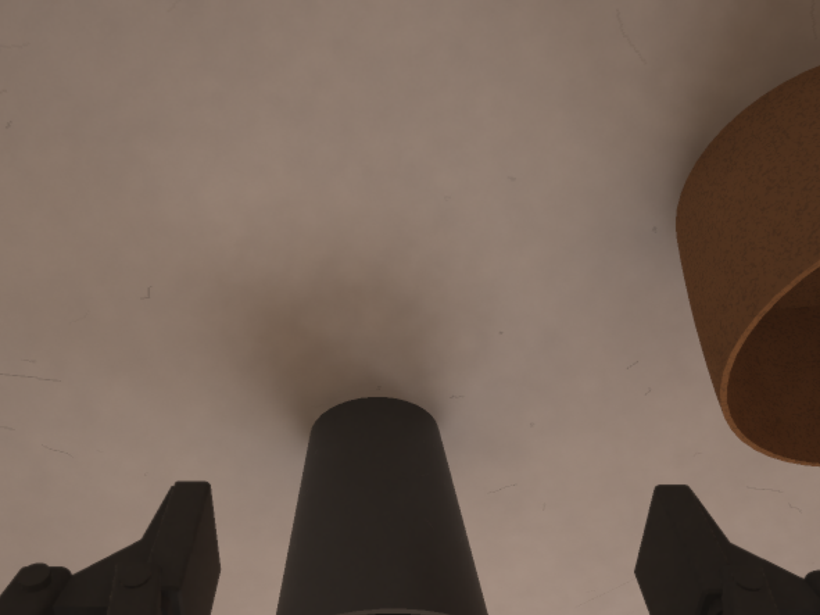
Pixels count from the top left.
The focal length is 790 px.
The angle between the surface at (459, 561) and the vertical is 8°.
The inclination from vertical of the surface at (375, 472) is 7°.
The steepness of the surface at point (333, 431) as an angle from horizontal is 83°.
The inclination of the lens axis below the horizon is 45°.
